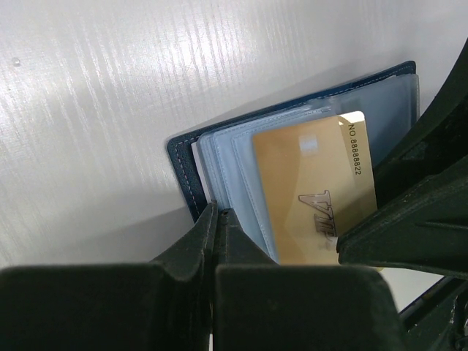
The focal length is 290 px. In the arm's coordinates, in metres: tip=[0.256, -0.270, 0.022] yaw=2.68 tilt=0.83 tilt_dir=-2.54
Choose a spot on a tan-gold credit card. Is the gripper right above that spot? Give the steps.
Tan-gold credit card: at (316, 167)
Spot straight below the gripper: (216, 210)
Offset right in the picture ≈ 0.036 m
Offset up in the picture ≈ 0.026 m
Picture right, in the arm's axes = (cos(yaw), sin(yaw)) = (cos(2.68), sin(2.68)) = (-0.895, 0.445)
Picture up, in the arm's axes = (-sin(yaw), cos(yaw)) = (-0.445, -0.895)
Move = offset right × picture right + offset up × picture up = 0.036 × (-0.895, 0.445) + 0.026 × (-0.445, -0.895) = (-0.044, -0.007) m
New position = tip + move = (0.256, -0.270) + (-0.044, -0.007) = (0.212, -0.277) m
Length of the move = √((-0.044)² + (-0.007)²) = 0.045 m
Lined up (within 0.02 m)? 0.045 ≥ 0.02, so no
